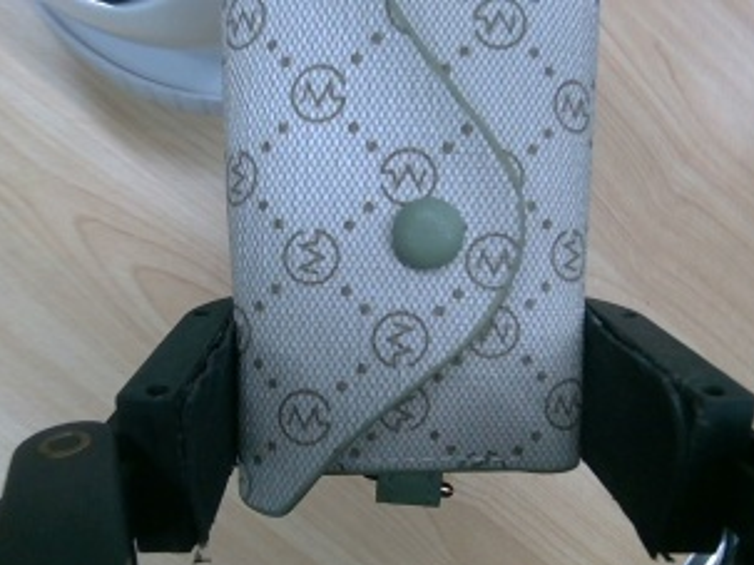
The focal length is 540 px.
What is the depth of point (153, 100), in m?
0.209
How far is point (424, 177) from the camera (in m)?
0.078
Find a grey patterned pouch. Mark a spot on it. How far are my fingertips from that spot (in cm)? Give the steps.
Where the fingertips would meet: pixel (405, 329), depth ≈ 11.2 cm
Grey patterned pouch: pixel (409, 105), depth ≈ 7.7 cm
Forward = object depth − fingertip depth = 7.7 − 11.2 = -3.5 cm
Right of the fingertips ≈ -0.2 cm
Down from the fingertips ≈ -3.4 cm
Total distance = √(forward² + right² + down²) = √((-3.5)² + (-0.2)² + (-3.4)²) = 4.9 cm
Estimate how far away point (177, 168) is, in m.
0.211
